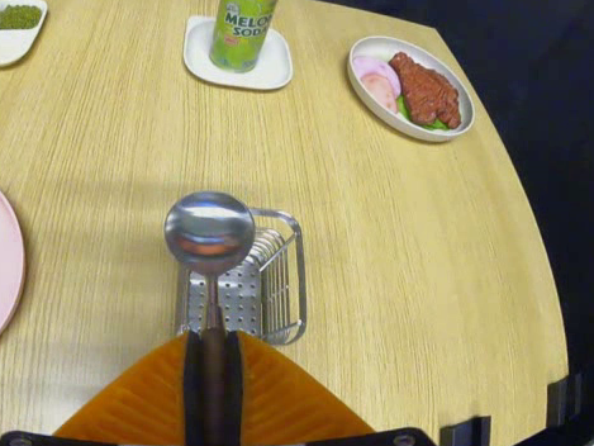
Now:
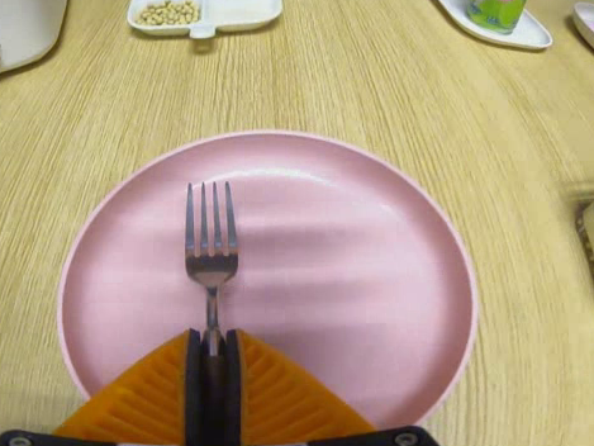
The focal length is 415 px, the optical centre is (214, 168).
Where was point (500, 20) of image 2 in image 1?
[229, 61]
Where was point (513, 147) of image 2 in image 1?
[152, 188]
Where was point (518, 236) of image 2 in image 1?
[109, 262]
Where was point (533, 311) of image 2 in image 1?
[98, 322]
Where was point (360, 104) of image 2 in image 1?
[40, 141]
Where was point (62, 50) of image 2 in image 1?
out of view
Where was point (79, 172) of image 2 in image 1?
out of view
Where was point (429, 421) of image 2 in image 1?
out of view
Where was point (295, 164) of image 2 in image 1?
out of view
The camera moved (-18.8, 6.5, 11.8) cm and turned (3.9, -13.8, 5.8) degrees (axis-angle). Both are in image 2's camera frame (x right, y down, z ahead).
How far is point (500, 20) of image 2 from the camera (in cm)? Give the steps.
Match in image 1: (229, 61)
Lens distortion: too large to triangulate
Estimated depth ≈ 33.7 cm
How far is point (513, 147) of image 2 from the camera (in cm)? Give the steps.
Match in image 1: (152, 188)
Lens distortion: too large to triangulate
Estimated depth ≈ 25.4 cm
